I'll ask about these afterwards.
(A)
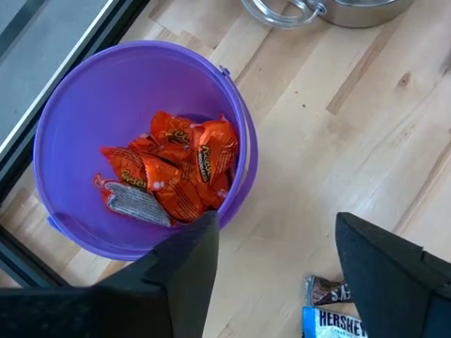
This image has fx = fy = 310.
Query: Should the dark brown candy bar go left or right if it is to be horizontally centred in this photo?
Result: left
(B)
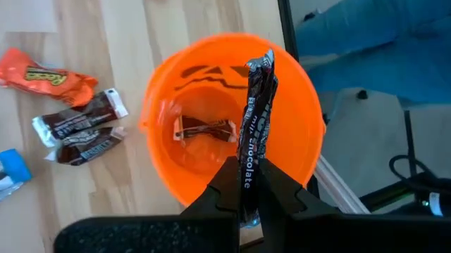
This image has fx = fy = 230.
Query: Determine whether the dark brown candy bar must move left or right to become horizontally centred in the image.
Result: right
